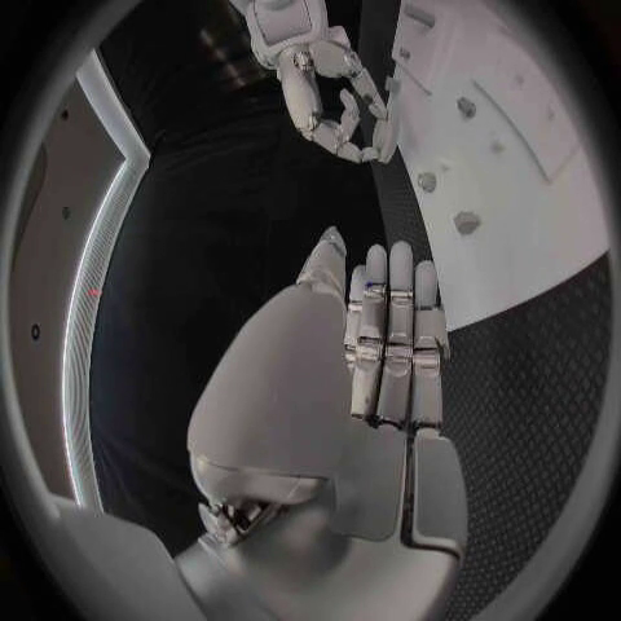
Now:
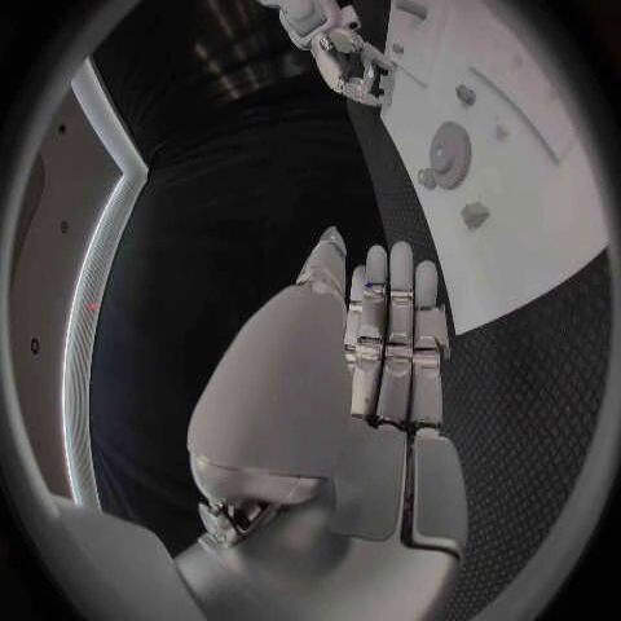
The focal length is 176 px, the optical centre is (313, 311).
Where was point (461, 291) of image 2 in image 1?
[454, 292]
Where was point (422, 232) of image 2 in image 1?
[421, 233]
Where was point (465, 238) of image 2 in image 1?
[459, 242]
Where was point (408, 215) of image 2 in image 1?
[407, 216]
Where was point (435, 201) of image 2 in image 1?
[433, 204]
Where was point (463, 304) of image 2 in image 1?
[456, 304]
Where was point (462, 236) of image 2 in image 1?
[457, 240]
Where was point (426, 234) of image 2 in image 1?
[423, 236]
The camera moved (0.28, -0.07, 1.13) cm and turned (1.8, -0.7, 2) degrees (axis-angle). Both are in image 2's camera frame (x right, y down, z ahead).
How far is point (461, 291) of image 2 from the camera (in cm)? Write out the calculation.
Same point in image 1: (454, 292)
Lens distortion: too large to triangulate
Depth ≈ 14.6 cm
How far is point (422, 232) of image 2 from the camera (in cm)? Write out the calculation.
Same point in image 1: (421, 233)
Lens distortion: too large to triangulate
Depth ≈ 21.0 cm
